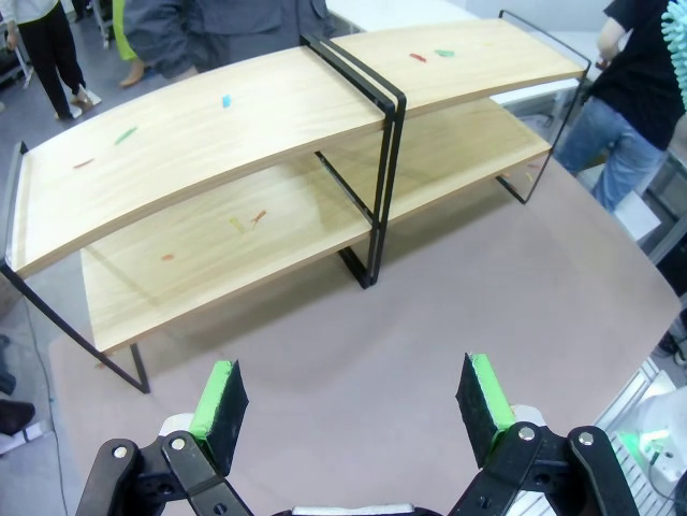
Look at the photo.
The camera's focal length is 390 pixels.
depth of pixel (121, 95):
218.5cm.
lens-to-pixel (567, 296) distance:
65.8cm.
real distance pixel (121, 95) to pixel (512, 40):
256.6cm.
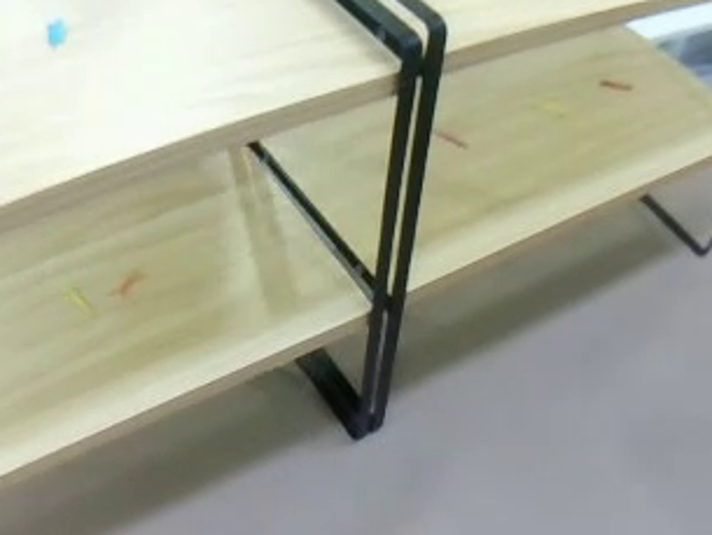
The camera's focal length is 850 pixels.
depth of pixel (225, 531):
59.2cm.
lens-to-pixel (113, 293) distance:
52.9cm.
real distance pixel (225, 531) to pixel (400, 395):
18.1cm.
